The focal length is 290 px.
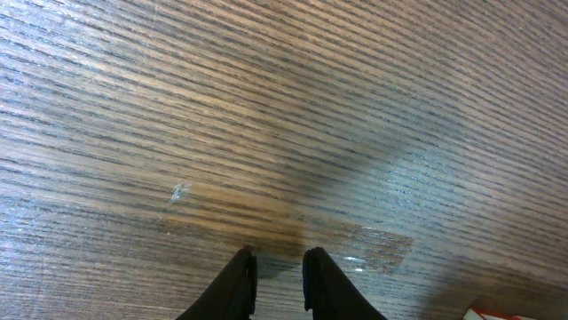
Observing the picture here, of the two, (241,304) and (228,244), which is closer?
(241,304)

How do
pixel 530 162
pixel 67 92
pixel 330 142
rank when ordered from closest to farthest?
pixel 67 92
pixel 330 142
pixel 530 162

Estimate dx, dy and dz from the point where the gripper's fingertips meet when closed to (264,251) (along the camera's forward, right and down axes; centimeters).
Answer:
(0.4, -0.6, -0.3)

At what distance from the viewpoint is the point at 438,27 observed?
0.093m

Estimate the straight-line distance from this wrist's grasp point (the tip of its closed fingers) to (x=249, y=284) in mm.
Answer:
13

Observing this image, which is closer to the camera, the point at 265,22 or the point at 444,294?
the point at 265,22

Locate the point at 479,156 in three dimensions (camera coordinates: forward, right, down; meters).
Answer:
(0.111, 0.075, -0.001)

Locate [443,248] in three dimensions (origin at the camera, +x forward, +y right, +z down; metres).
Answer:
(0.119, 0.065, 0.036)

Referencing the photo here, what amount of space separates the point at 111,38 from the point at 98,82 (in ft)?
0.038

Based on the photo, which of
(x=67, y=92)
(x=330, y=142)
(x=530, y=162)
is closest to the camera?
(x=67, y=92)

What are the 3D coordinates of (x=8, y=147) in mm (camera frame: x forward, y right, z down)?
(74, -72, -4)

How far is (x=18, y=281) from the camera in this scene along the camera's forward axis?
3.26 inches

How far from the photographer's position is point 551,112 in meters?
0.113

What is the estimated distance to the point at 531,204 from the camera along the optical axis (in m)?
0.124

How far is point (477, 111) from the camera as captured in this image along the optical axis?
105 millimetres

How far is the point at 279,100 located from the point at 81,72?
53mm

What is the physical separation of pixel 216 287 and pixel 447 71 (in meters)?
0.098

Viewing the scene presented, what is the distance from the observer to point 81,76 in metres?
0.073

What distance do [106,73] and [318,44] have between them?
0.059 metres

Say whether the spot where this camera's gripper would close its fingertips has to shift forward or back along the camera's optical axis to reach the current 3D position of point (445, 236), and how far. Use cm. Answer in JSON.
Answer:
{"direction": "forward", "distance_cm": 2.2}

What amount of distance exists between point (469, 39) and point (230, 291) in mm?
108

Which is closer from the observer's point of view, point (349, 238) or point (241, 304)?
point (241, 304)

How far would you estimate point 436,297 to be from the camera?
125 millimetres

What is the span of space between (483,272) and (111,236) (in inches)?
5.90

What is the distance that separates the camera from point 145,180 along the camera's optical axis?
0.275 ft

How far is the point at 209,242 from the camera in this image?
0.307 ft

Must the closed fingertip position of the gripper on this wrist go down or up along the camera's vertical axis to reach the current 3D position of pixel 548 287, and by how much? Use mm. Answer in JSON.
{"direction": "down", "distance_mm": 29}
